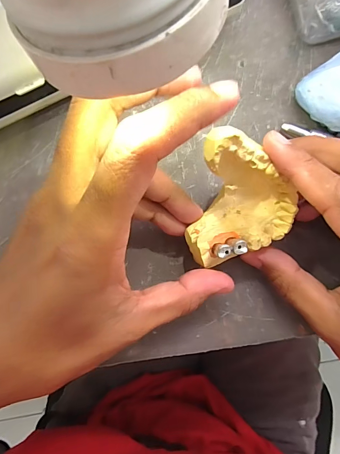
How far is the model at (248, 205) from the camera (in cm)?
16.8
